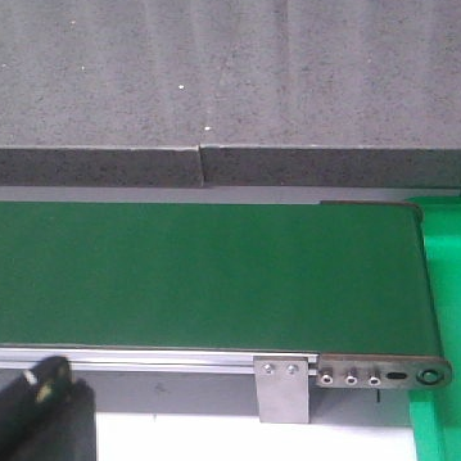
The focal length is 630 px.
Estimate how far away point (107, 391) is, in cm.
45.5
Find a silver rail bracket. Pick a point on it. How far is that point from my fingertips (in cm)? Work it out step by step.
Where the fingertips would meet: at (293, 396), depth ≈ 11.7 cm
Silver rail bracket: at (283, 375), depth ≈ 39.5 cm
Ahead = object depth − fingertip depth = 39.5 − 11.7 = 27.8 cm
Right of the fingertips ≈ 0.1 cm
Down from the fingertips ≈ 6.3 cm
Total distance = √(ahead² + right² + down²) = √(27.8² + 0.1² + 6.3²) = 28.5 cm
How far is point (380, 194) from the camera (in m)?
0.548
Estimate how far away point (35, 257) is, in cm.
46.2
